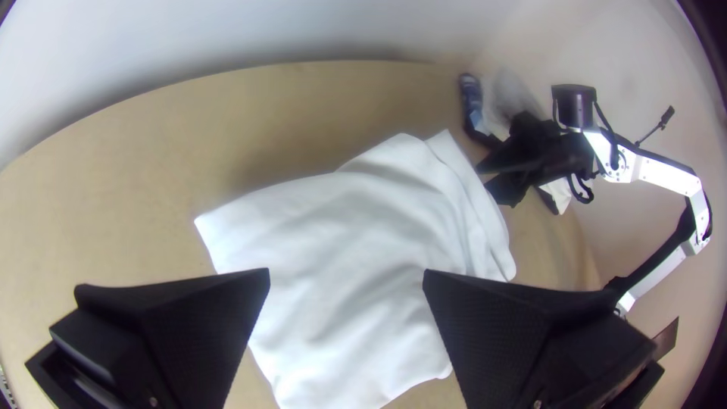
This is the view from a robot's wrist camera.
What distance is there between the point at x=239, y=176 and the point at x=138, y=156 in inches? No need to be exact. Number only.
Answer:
5
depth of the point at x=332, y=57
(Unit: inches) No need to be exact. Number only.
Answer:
23
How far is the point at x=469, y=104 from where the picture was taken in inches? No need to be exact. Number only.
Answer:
17
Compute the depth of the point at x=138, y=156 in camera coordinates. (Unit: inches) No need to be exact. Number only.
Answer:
9
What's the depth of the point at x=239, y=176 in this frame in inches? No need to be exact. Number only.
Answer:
10
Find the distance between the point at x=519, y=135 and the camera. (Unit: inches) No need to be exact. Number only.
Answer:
9
